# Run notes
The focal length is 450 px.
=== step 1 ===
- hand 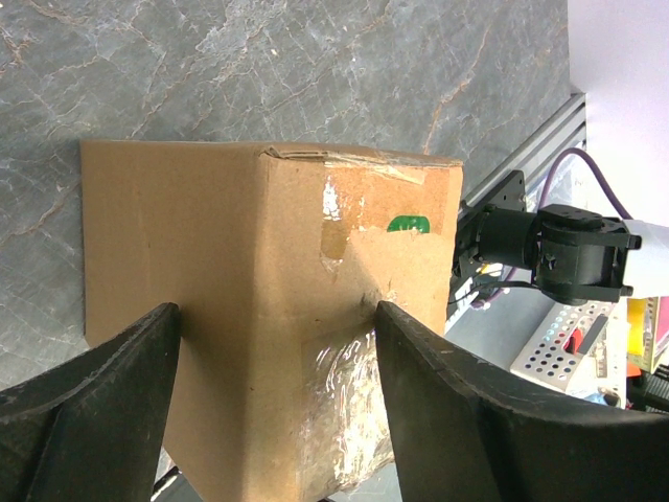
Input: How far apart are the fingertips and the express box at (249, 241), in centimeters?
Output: approx. 3.8 centimetres
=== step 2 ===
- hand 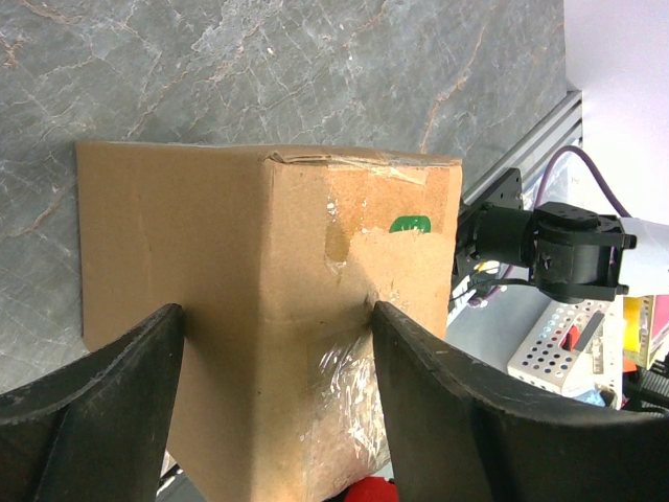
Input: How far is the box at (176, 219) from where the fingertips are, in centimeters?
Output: approx. 4.4 centimetres
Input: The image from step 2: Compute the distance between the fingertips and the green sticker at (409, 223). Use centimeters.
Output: approx. 5.3 centimetres
